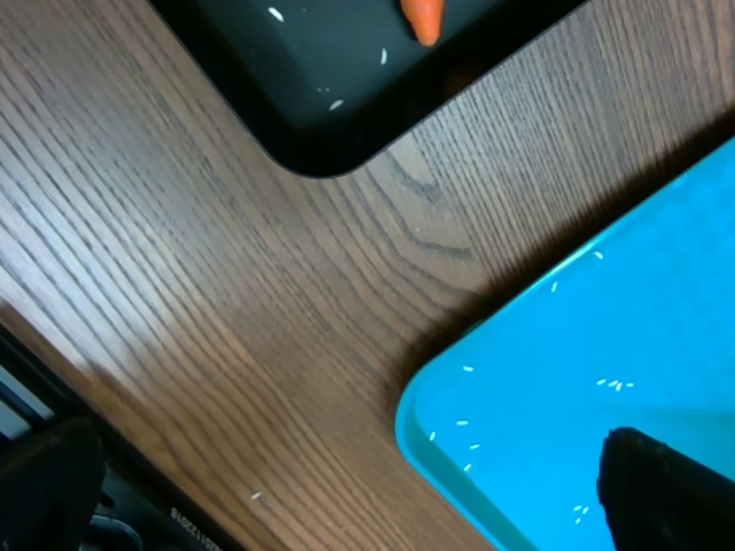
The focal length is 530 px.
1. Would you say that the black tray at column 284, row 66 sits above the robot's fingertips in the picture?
yes
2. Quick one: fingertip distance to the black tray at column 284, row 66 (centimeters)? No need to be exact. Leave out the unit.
16
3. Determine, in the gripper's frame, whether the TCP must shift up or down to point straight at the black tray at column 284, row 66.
up
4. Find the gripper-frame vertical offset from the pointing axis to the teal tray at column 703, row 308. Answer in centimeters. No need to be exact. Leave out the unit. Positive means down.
8
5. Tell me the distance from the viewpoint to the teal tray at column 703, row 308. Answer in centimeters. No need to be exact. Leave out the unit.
29
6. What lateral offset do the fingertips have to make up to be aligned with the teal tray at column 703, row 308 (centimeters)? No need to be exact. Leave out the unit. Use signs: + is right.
19
